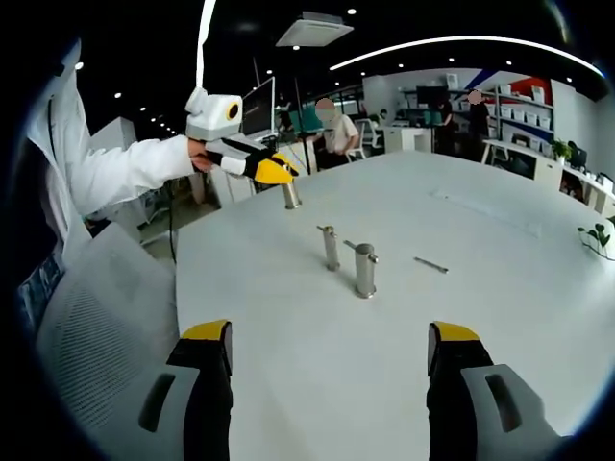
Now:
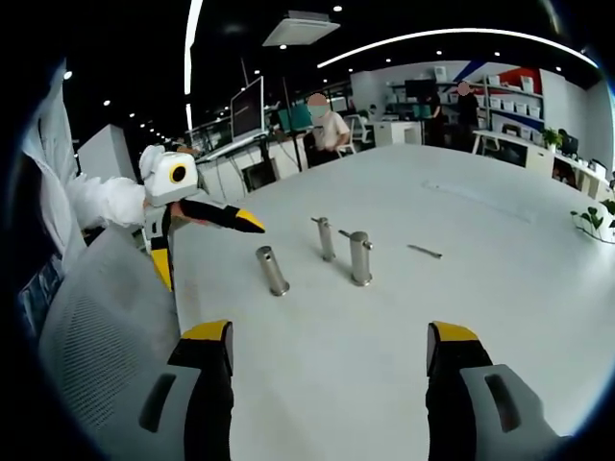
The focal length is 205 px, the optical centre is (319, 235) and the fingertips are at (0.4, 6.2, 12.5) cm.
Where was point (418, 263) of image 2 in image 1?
[423, 277]
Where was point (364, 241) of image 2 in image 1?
[370, 254]
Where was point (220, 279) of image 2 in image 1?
[222, 282]
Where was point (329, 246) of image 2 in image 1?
[333, 255]
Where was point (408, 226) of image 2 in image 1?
[415, 236]
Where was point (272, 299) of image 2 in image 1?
[273, 304]
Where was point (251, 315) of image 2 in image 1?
[251, 319]
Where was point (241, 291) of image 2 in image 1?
[243, 296]
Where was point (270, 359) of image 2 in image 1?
[268, 365]
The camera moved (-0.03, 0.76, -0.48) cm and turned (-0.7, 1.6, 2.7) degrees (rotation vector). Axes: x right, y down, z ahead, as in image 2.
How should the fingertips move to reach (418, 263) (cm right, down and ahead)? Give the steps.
In image 1: (423, 277)
Lens distortion: too large to triangulate
Depth by eye ~ 24.4 cm
Right of the camera ~ 13.0 cm
Down from the camera ~ 3.7 cm
From the fingertips = (right, down, depth) - fingertips = (13.0, 3.7, 24.4) - (0.4, 6.2, 12.5) = (12.6, -2.5, 11.9) cm
Between the fingers? no
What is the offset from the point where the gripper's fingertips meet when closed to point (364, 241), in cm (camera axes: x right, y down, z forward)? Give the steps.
In image 1: (370, 254)
Lens distortion: small
With the camera's turn undone = (370, 254) rotated by (0.7, -1.6, -2.7) degrees = (365, 249)
Parallax in y = 249 - 241 = 8 px, too small to triangulate
Depth by eye ~ 20.1 cm
Right of the camera = (x - centre x) * depth / focal length = (364 - 319) * 20.1 / 205 = 4.4 cm
Down from the camera = (y - centre y) * depth / focal length = (241 - 235) * 20.1 / 205 = 0.6 cm
From the fingertips = (right, down, depth) - fingertips = (4.4, 0.6, 20.1) - (0.4, 6.2, 12.5) = (4.0, -5.6, 7.6) cm
Between the fingers? no
